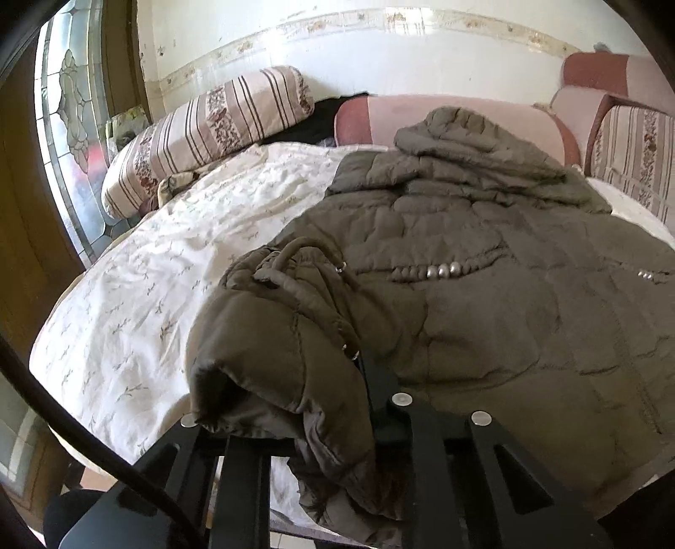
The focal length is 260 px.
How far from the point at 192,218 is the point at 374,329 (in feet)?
1.547

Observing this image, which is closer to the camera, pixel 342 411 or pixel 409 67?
pixel 342 411

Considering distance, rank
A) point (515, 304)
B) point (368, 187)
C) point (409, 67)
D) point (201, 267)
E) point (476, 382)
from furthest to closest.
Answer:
point (409, 67), point (368, 187), point (201, 267), point (515, 304), point (476, 382)

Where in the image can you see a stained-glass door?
(68, 127)

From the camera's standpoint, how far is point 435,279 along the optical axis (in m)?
0.176

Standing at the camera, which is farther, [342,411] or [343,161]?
[343,161]

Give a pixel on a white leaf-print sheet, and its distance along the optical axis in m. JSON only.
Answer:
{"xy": [160, 270], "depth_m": 0.285}

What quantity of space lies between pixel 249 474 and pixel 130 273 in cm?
38.0

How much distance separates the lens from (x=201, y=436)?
0.201 ft

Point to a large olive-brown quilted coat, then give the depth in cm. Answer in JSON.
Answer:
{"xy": [485, 304], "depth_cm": 14.0}

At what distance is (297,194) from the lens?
17.21 inches

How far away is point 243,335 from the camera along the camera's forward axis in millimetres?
69

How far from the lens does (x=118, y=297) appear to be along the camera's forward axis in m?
0.243

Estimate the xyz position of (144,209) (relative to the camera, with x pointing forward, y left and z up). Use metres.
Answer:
(0.646, 0.621, 0.237)

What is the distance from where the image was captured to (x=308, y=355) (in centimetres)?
7.6

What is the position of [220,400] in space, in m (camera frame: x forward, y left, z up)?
(0.067, 0.035, -0.035)

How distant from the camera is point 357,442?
62 millimetres

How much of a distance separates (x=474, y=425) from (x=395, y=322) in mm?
78

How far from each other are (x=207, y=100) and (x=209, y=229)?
0.605m

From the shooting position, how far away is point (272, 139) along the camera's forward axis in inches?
27.07
